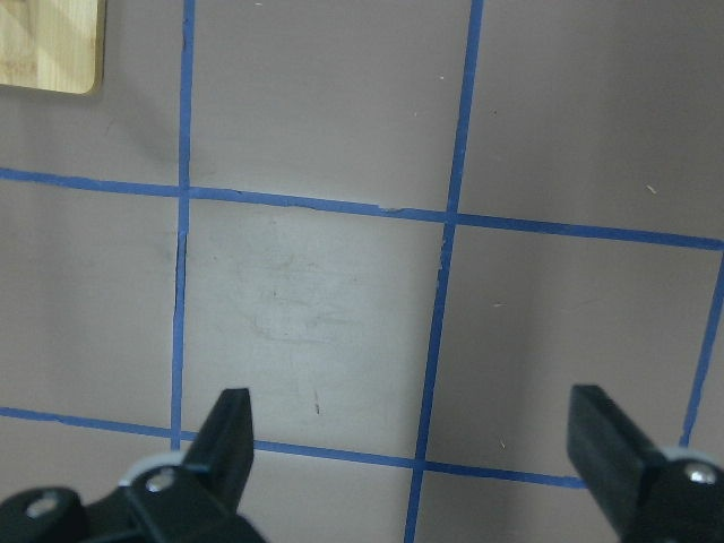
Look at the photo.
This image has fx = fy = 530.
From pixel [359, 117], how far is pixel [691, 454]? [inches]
My estimate is 17.0 inches.
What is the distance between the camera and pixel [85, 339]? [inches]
That's 19.9 inches.
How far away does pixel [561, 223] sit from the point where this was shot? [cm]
45.6 centimeters.
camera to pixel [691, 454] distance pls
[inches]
Estimated at 19.2 inches.
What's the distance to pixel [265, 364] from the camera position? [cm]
It's 49.7 centimeters away.
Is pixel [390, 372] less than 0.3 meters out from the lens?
no
